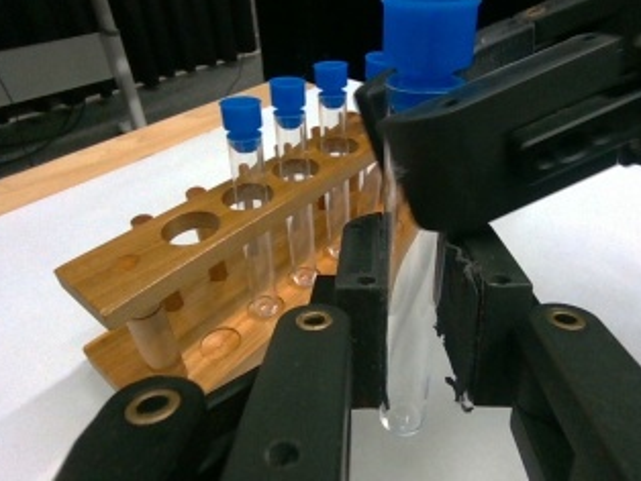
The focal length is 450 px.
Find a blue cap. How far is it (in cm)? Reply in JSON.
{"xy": [429, 19], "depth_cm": 5.9}
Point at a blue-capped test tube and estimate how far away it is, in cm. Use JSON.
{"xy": [245, 196], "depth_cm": 19.7}
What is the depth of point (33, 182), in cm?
38.9
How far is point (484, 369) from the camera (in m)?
0.078
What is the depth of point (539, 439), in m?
0.068
